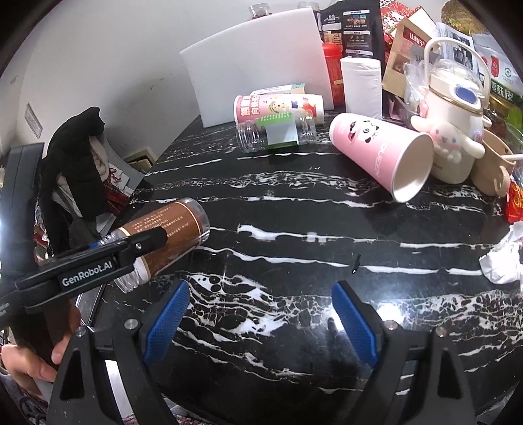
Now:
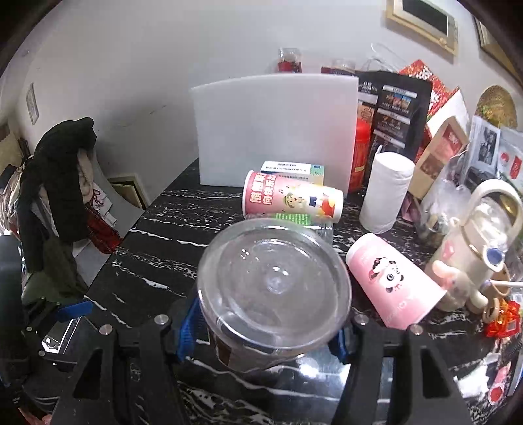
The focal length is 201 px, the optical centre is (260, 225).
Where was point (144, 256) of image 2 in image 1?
[157, 186]
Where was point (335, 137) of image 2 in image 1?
[307, 57]
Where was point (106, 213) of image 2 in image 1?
[124, 187]
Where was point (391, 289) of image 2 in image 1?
[369, 139]
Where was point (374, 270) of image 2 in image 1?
[352, 131]
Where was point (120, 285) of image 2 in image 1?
[136, 214]
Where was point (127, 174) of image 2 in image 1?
[139, 149]
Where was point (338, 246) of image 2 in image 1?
[327, 139]
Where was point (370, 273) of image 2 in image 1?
[349, 136]
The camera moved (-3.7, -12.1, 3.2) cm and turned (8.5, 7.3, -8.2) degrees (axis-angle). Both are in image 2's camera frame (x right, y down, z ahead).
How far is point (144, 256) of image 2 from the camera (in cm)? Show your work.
In image 1: (157, 186)
Lens distortion: too large to triangulate
Depth by eye ≈ 33.6 cm
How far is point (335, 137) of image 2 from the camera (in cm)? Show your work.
In image 1: (307, 57)
Lens distortion: too large to triangulate
Depth by eye ≈ 32.1 cm
